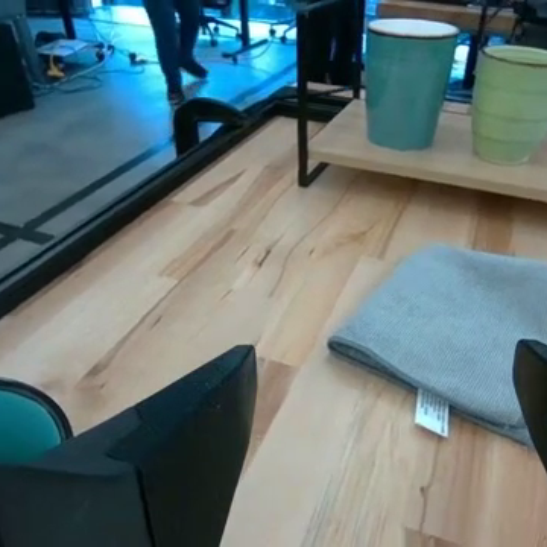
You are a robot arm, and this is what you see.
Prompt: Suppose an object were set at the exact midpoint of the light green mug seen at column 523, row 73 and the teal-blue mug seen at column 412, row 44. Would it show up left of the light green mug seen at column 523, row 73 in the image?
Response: Yes

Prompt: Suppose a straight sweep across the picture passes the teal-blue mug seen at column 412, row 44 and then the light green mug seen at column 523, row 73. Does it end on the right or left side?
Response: Right

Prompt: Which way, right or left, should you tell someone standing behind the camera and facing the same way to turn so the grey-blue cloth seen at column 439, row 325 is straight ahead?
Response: Right

